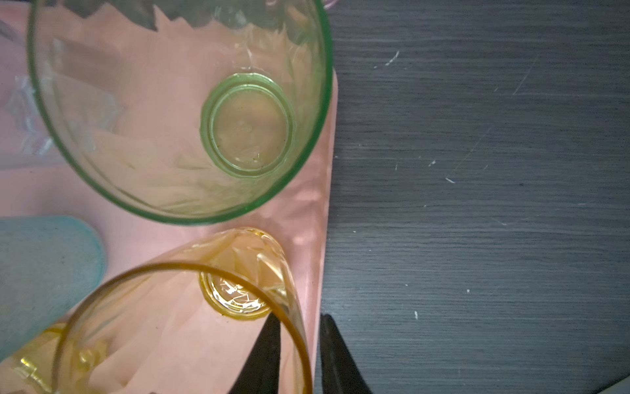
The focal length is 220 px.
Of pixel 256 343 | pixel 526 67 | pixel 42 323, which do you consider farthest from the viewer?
pixel 526 67

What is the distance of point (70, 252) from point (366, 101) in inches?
8.32

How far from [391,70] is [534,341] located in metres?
0.22

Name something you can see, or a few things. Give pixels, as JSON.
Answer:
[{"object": "amber glass", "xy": [238, 296]}]

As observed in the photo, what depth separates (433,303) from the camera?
168 millimetres

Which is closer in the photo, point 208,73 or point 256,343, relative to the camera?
point 256,343

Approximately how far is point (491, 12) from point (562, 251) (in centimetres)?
16.8

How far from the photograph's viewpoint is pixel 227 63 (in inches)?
5.73

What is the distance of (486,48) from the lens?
0.486ft

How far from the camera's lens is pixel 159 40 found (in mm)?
143

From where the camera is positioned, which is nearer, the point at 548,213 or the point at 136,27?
the point at 136,27

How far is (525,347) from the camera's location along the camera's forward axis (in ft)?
0.57

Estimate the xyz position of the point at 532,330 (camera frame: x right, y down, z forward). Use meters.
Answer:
(0.180, 0.095, 0.171)

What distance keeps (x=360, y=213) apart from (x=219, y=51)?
0.461 feet

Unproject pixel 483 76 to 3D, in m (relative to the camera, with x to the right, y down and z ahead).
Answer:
(0.124, -0.078, 0.150)

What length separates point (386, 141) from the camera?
15.5 centimetres

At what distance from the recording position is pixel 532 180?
0.16 metres

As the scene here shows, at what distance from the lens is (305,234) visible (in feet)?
0.52
